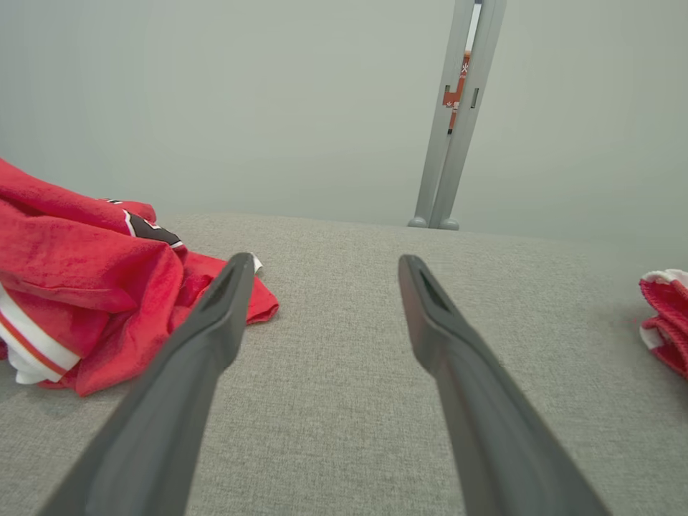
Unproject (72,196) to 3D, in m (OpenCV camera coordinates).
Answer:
(-0.158, -0.036, 0.189)

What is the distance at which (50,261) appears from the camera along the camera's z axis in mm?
166

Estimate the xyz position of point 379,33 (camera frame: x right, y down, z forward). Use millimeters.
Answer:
(60, -377, 576)

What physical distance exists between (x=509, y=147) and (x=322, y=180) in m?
0.36

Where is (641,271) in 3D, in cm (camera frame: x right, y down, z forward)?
(31.0, 1.4, 38.0)

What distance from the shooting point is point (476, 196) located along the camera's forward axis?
0.74m

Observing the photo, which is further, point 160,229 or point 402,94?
point 402,94

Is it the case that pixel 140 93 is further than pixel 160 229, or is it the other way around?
pixel 140 93

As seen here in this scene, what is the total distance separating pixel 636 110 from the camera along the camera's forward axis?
64.5cm

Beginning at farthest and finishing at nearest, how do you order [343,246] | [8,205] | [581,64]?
[581,64]
[343,246]
[8,205]

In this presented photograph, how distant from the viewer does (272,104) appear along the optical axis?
629 millimetres

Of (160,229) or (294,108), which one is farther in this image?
(294,108)

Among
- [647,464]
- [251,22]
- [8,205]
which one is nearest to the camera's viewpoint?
[8,205]

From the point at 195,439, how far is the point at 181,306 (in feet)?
0.61

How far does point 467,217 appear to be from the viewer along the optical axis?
761 mm

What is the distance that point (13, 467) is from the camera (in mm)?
167

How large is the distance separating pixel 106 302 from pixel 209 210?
584 millimetres

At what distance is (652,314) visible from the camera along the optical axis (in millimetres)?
312

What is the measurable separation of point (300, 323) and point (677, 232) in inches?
35.88

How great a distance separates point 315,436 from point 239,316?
0.14 metres

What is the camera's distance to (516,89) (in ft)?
2.05

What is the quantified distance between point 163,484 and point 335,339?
20.5 cm

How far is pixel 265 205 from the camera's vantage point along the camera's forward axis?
73.5 cm
